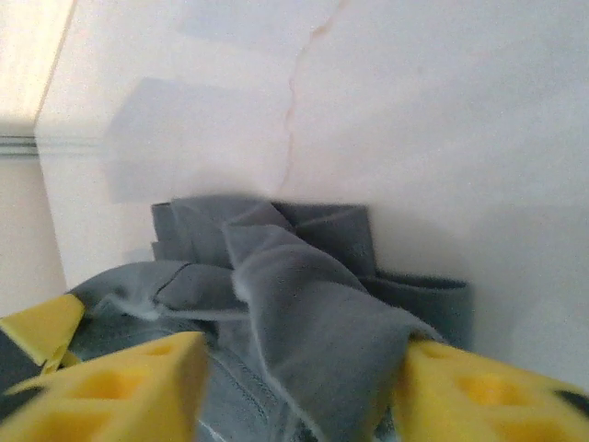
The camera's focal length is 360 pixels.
How far away is the cloth @ [306, 326] from the hand's fingertips? Reply in plain English. My estimate: 0.3 in.
